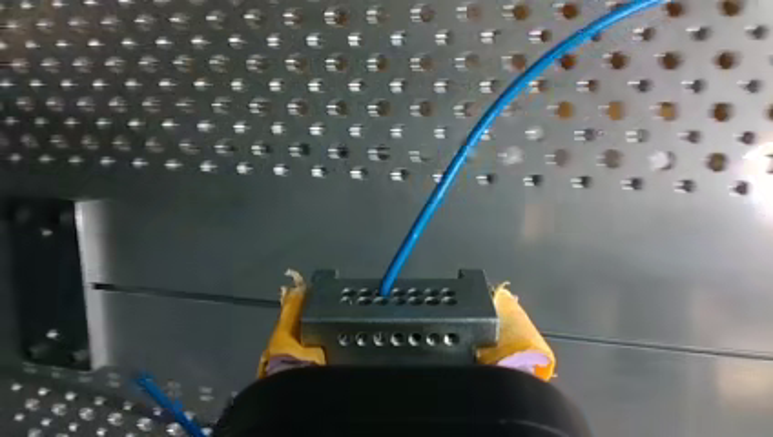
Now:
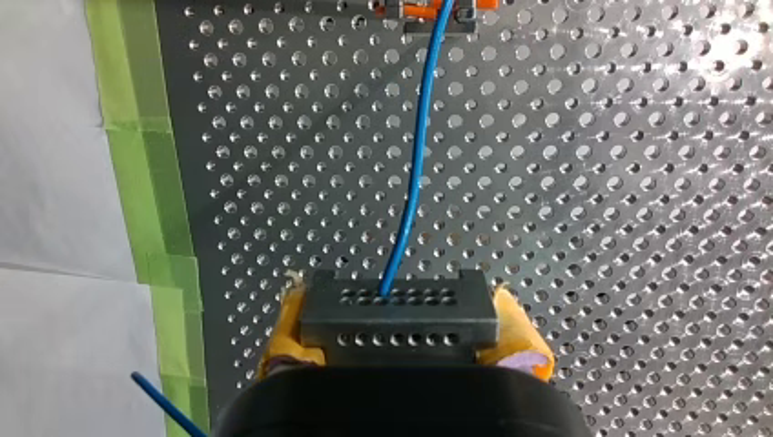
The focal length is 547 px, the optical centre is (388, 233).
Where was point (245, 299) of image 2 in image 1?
out of view
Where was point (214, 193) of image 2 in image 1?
out of view
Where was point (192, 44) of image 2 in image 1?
[18, 415]
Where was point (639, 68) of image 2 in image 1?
out of view
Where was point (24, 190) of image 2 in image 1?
out of view
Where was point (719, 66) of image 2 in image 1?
out of view
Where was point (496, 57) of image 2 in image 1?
out of view
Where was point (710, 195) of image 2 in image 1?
out of view
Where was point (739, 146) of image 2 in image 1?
out of view
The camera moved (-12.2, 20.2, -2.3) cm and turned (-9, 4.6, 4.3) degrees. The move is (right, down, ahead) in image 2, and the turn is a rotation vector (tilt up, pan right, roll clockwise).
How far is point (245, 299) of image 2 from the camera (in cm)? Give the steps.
Match in image 1: out of view, so can't triangulate
Estimated depth ~ 41.7 cm
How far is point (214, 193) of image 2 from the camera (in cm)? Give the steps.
Match in image 1: out of view, so can't triangulate
Estimated depth ~ 39.4 cm
